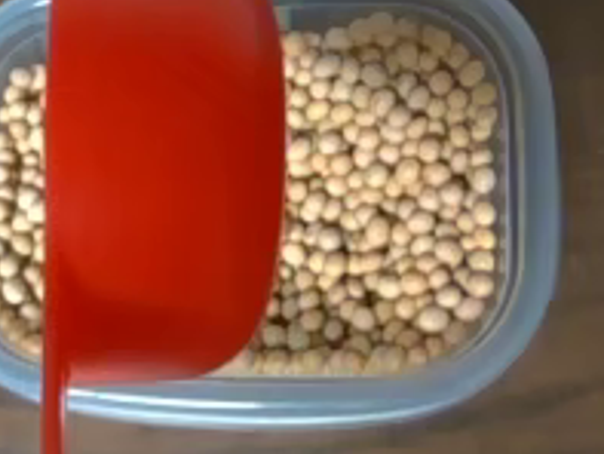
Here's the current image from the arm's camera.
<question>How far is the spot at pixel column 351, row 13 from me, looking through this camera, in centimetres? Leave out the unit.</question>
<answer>27.8</answer>
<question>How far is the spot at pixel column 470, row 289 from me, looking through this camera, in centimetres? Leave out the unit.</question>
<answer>27.1</answer>
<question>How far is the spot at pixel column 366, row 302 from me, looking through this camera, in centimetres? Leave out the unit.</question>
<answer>28.3</answer>
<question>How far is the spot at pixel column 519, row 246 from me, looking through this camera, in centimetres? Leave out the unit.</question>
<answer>26.1</answer>
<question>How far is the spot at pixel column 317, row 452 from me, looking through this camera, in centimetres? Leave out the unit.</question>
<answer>31.9</answer>
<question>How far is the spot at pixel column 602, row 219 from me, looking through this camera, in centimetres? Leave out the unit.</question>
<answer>33.1</answer>
